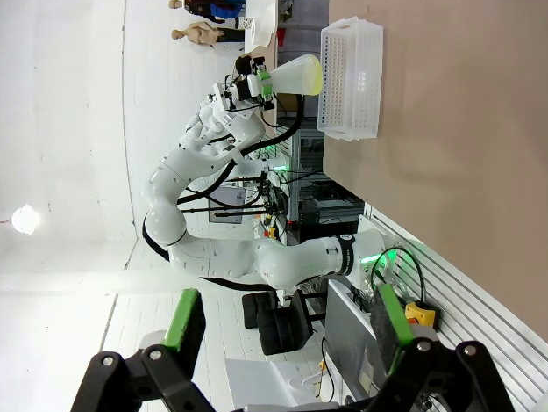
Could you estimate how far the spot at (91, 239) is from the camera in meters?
4.51
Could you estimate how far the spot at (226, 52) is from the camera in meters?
4.14
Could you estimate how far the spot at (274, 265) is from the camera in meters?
0.82
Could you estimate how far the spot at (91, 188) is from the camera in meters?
4.22
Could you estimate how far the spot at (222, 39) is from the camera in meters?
3.85
